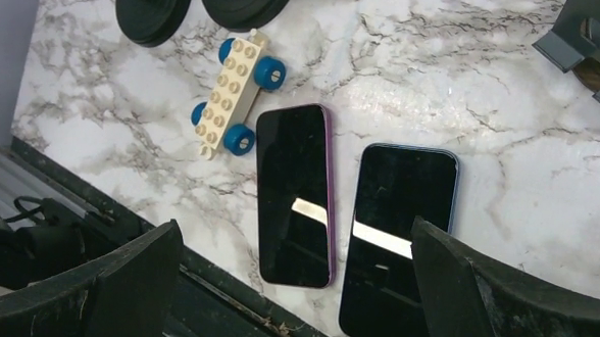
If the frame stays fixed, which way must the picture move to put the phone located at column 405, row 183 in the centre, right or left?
left
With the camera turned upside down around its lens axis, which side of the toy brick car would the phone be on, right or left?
left
